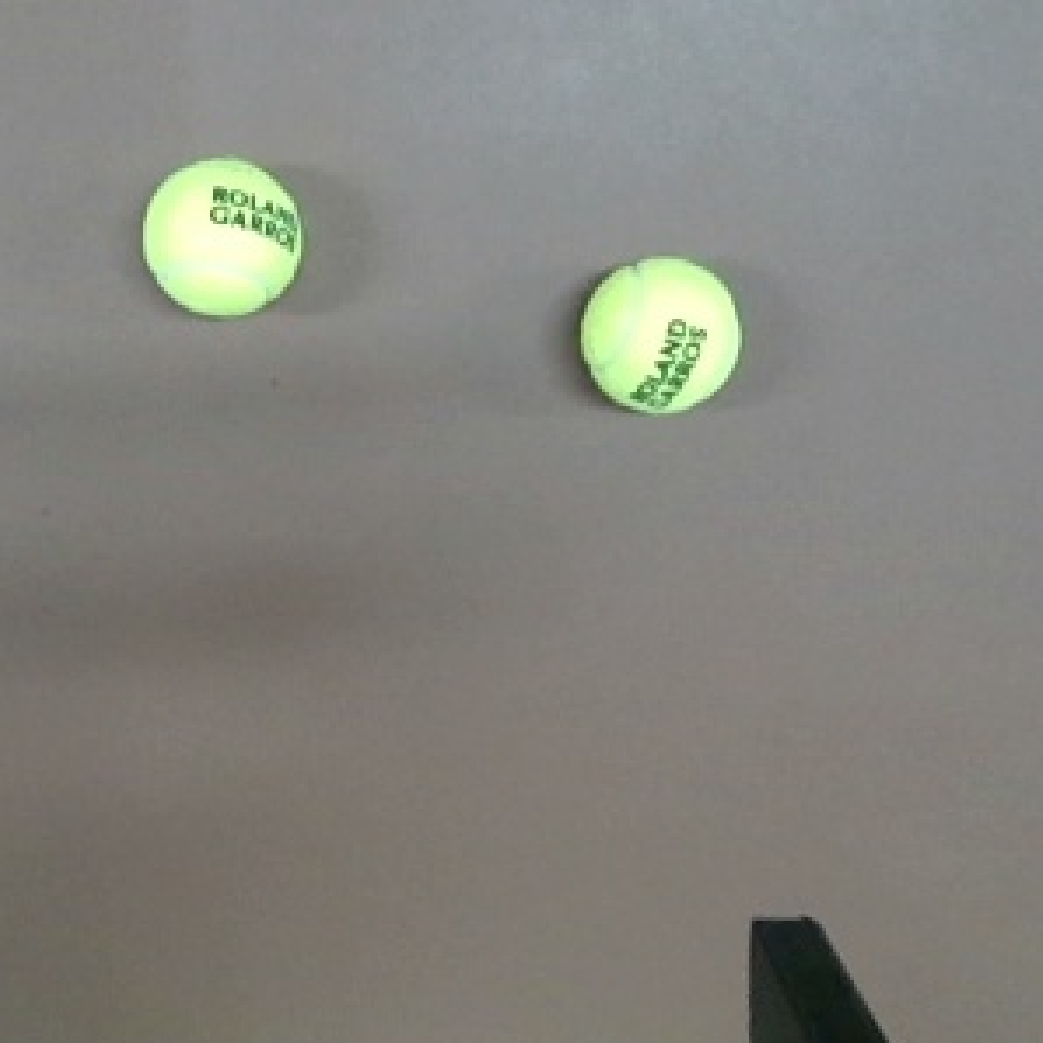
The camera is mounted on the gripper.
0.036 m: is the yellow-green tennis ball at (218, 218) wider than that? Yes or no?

Yes.

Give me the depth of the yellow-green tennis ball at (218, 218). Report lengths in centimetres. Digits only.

56.4

